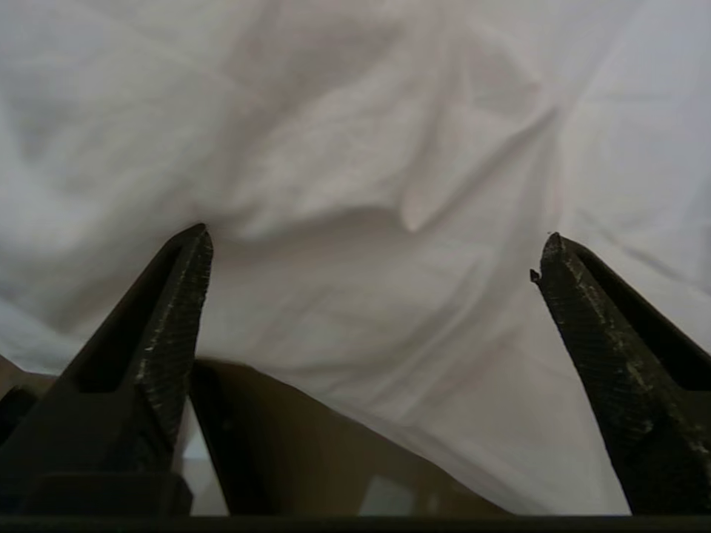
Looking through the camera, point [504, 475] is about 21.8 cm away.
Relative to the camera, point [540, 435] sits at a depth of 20.7 cm.
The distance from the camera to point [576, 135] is 21.3 cm.
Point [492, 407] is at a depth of 21.3 cm.
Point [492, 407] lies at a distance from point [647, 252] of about 9.0 cm.
